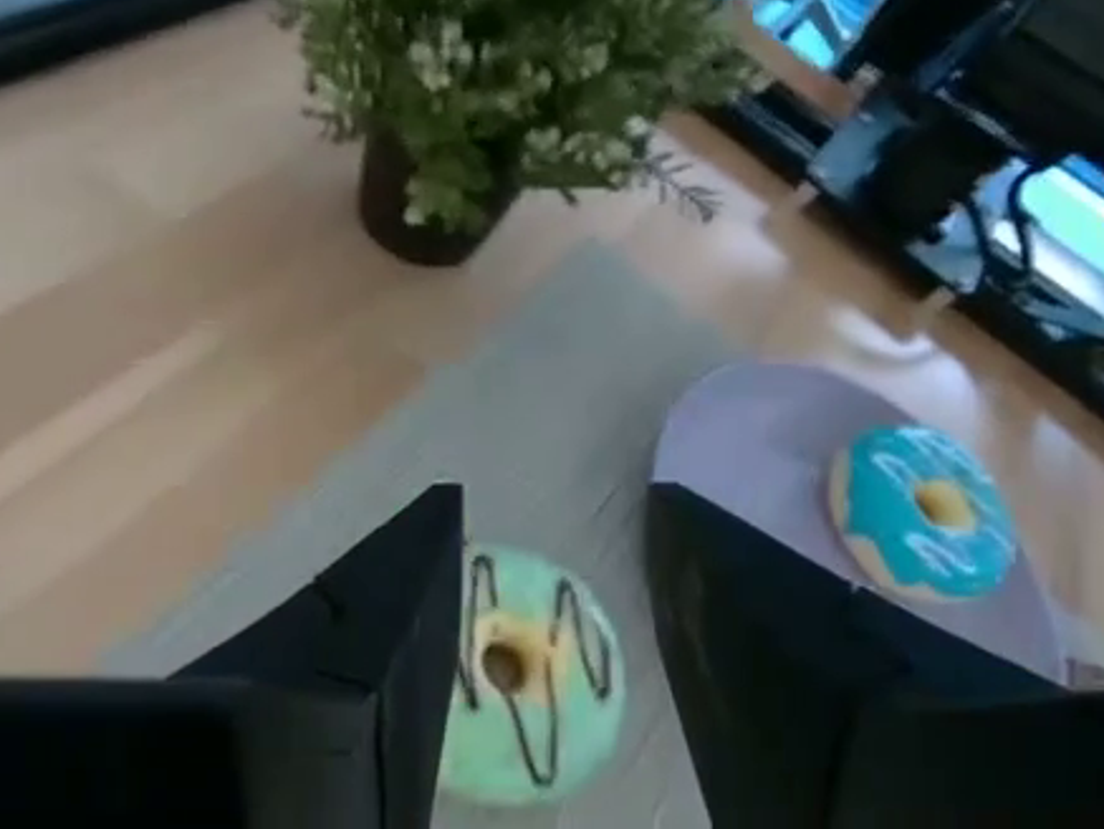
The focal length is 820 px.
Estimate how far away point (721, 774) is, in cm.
8.4
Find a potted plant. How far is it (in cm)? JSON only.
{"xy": [511, 36], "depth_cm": 24.9}
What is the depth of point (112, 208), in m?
0.348
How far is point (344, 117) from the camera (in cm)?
26.5
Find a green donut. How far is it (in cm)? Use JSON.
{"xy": [539, 686], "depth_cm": 26.0}
